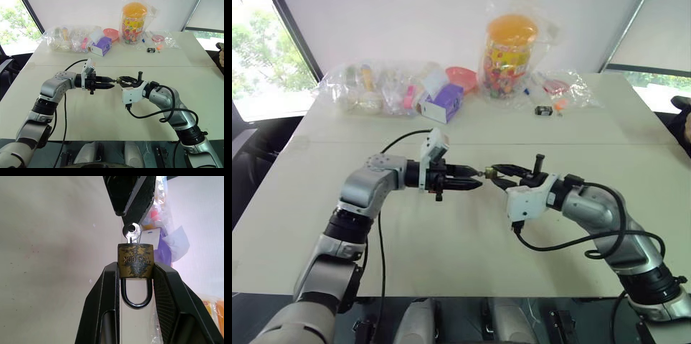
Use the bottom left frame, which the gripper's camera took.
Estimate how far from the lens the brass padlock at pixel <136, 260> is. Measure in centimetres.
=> 9.5 centimetres
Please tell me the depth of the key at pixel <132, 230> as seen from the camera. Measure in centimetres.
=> 10.6 centimetres
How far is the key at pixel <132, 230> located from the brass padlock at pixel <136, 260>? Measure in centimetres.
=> 2.4 centimetres
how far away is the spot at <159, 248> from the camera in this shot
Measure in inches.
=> 13.9 inches
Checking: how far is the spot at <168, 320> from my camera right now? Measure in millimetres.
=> 67 millimetres
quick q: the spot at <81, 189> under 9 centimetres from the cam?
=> no
